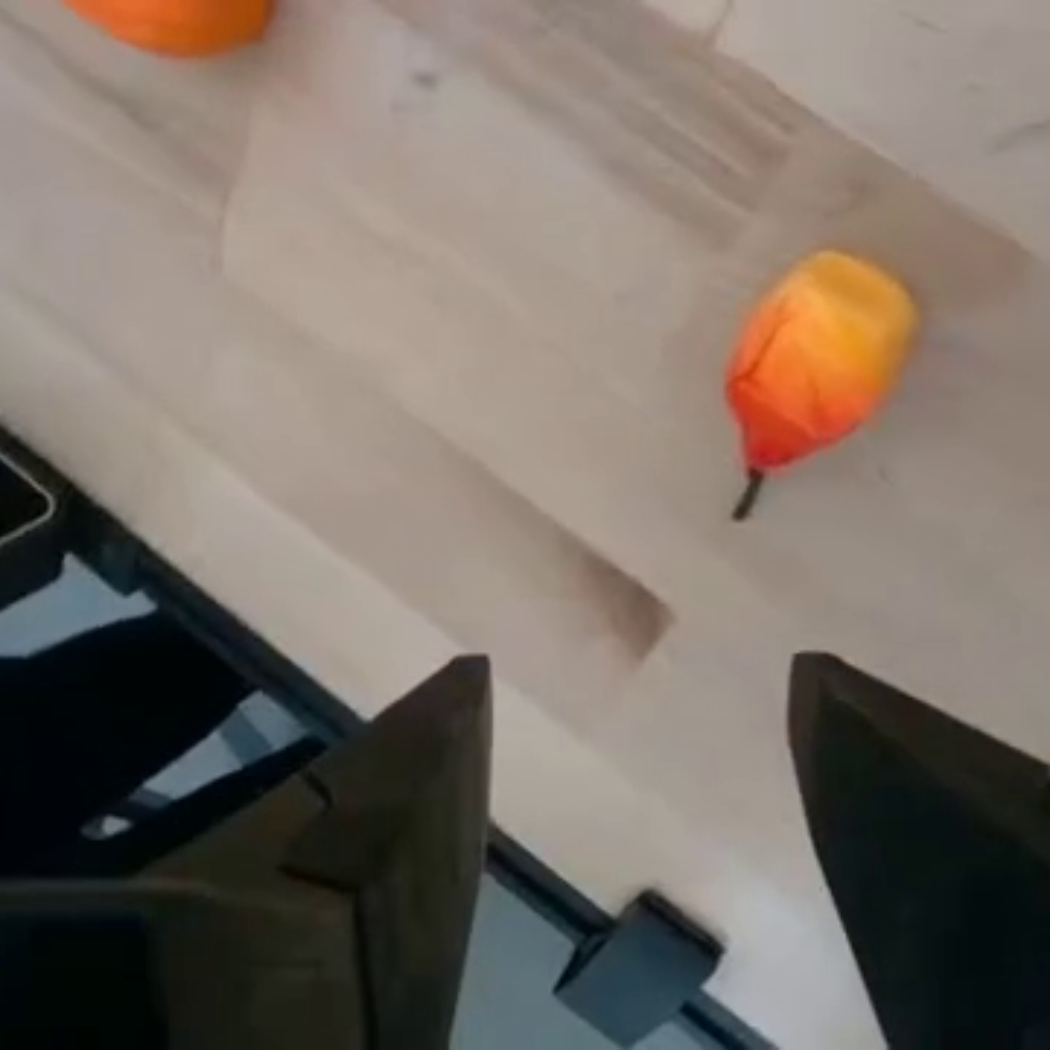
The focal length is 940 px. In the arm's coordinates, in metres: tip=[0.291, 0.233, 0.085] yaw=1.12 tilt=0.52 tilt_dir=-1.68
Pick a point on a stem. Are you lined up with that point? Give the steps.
Stem: at (751, 494)
Going straight down, the gripper lands at: (788, 479)
Gap right in the picture ≈ -0.009 m
Gap up in the picture ≈ -0.011 m
Picture right, in the arm's axes = (cos(yaw), sin(yaw)) = (cos(1.12), sin(1.12)) = (0.436, 0.900)
Picture up, in the arm's axes = (-sin(yaw), cos(yaw)) = (-0.900, 0.436)
Move = gap right × picture right + gap up × picture up = -0.009 × (0.436, 0.900) + (-0.011) × (-0.900, 0.436) = (0.006, -0.013) m
Target = tip + move = (0.291, 0.233) + (0.006, -0.013) = (0.297, 0.220) m
Length of the move = √(0.006² + (-0.013)²) = 0.014 m
Lined up (within 0.02 m)? 0.014 < 0.02, so yes
